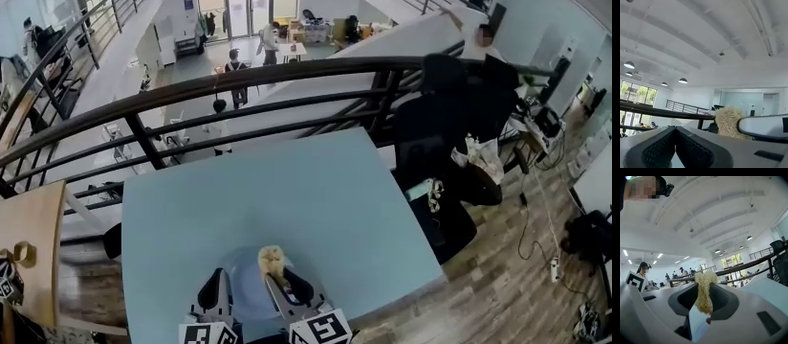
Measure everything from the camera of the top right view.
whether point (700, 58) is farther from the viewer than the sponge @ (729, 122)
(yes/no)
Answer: Yes.
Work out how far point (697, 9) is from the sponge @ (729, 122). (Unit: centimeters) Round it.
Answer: 287 centimeters.
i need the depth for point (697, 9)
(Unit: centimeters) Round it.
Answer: 206 centimeters.
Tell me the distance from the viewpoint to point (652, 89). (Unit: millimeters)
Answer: 5569 millimeters.
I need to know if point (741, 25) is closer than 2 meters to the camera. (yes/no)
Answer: No.
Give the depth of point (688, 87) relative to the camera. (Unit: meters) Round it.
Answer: 5.76 meters.
